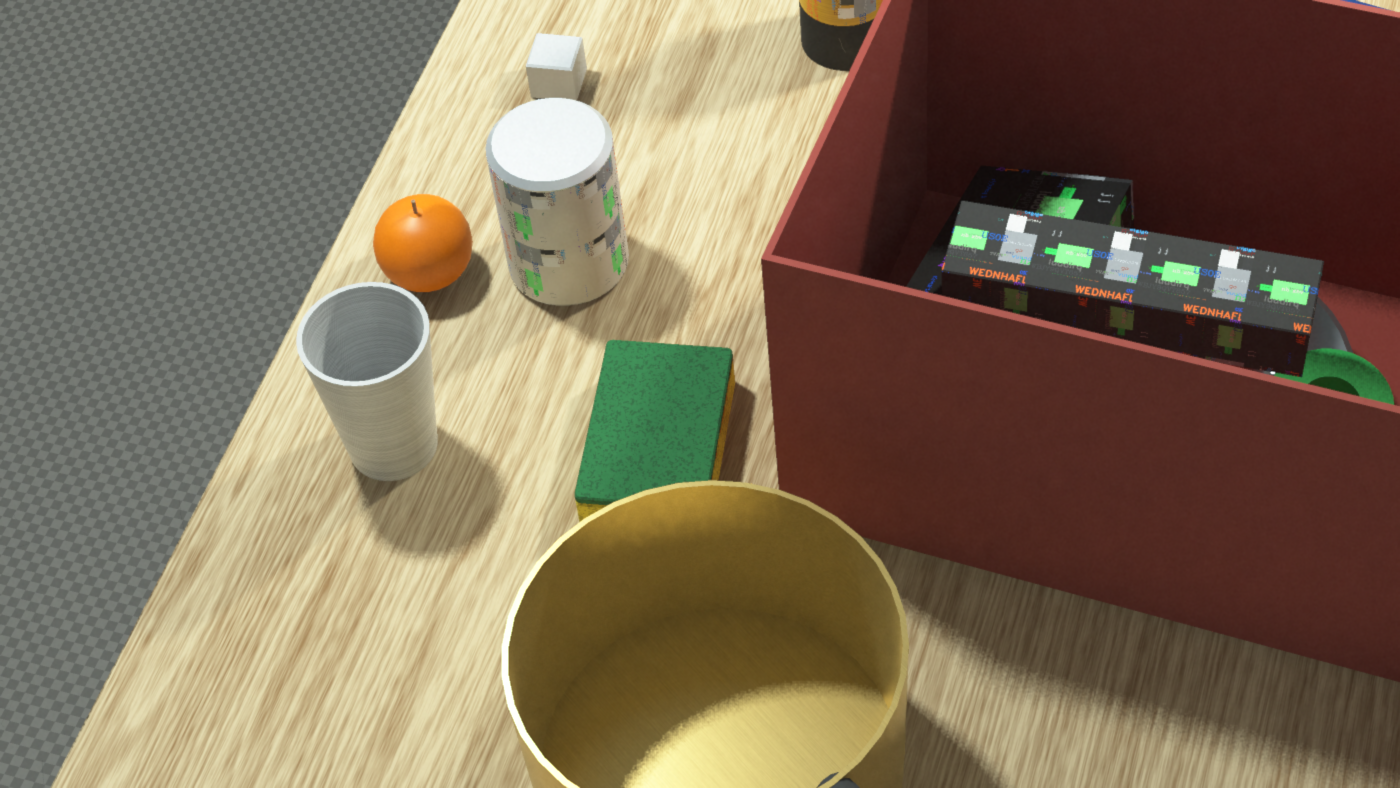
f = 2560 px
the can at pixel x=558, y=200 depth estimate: 1.5 m.
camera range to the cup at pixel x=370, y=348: 1.5 m.
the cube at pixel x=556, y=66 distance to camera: 1.6 m.
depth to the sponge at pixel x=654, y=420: 1.4 m.
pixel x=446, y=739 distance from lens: 1.4 m.
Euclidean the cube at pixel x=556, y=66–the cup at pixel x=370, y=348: 0.3 m.
